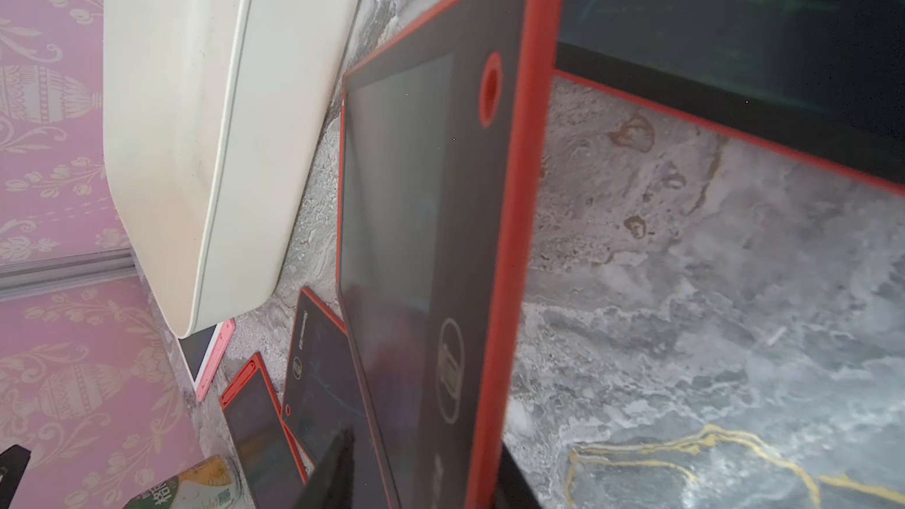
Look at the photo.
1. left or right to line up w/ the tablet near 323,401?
That's left.
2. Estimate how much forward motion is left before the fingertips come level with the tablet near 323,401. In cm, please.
It's 16.7cm.
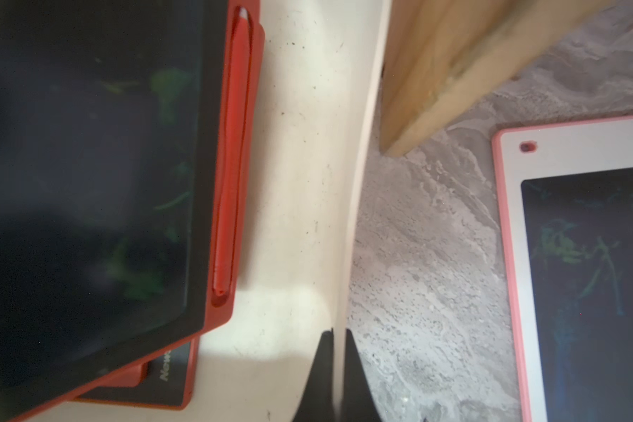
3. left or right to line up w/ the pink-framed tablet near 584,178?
That's right.
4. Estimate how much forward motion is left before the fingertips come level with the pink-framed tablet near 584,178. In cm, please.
It's 7.3cm.
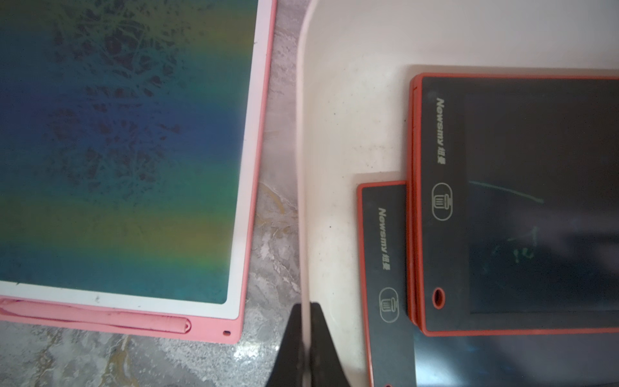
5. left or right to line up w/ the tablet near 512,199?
That's right.
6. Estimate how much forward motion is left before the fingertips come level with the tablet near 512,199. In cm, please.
It's 5.4cm.
